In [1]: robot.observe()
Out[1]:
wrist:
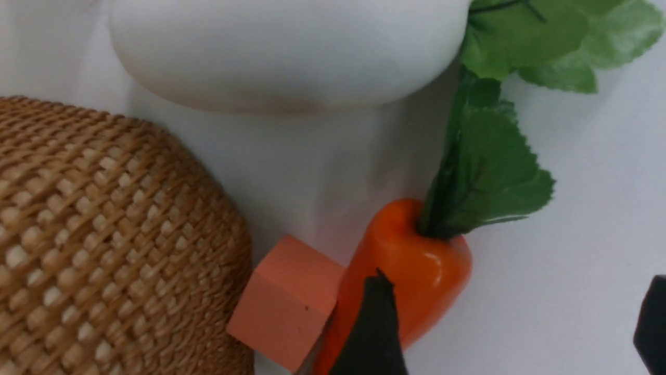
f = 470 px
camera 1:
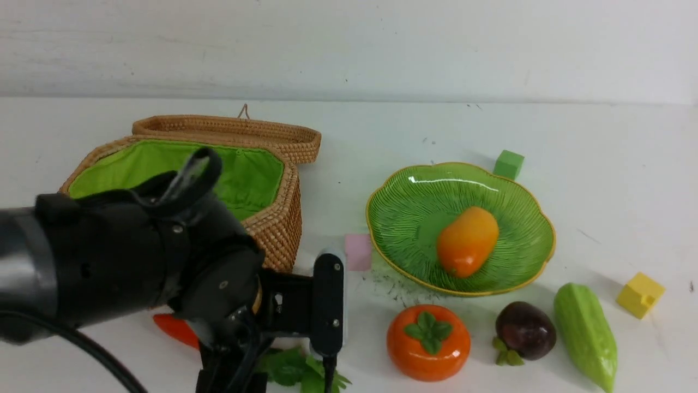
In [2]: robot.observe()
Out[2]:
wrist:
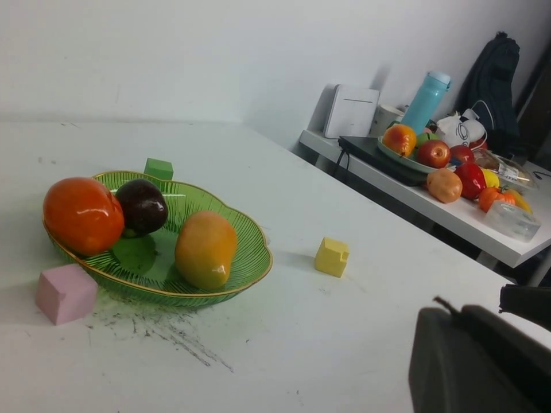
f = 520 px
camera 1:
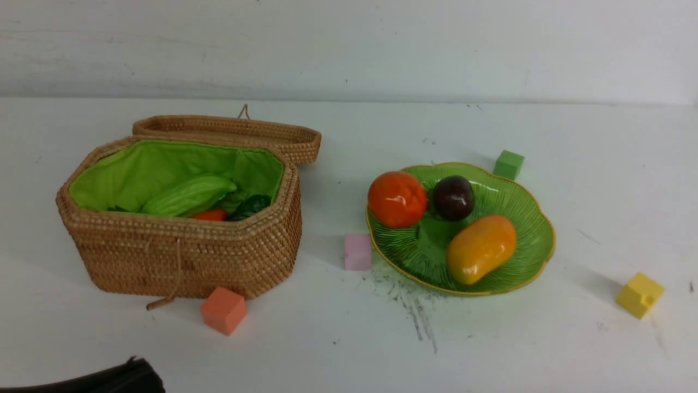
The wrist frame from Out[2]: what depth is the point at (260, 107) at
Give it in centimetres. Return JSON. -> {"value_cm": 123.8}
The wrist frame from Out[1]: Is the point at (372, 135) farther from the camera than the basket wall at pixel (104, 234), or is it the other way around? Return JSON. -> {"value": "point at (372, 135)"}
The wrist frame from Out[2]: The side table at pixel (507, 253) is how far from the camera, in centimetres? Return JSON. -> {"value_cm": 115.6}
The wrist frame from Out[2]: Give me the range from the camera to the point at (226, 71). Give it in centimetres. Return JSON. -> {"value_cm": 108.4}
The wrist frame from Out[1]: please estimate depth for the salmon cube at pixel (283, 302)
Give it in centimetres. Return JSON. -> {"value_cm": 17.3}
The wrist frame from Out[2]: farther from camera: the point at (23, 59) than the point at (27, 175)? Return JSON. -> {"value": true}
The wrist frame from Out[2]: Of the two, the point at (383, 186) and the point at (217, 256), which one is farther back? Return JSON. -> {"value": "point at (383, 186)"}
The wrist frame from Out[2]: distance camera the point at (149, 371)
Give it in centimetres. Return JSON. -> {"value_cm": 42.6}
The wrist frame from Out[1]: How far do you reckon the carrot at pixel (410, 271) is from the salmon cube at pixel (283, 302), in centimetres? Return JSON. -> {"value_cm": 5.0}
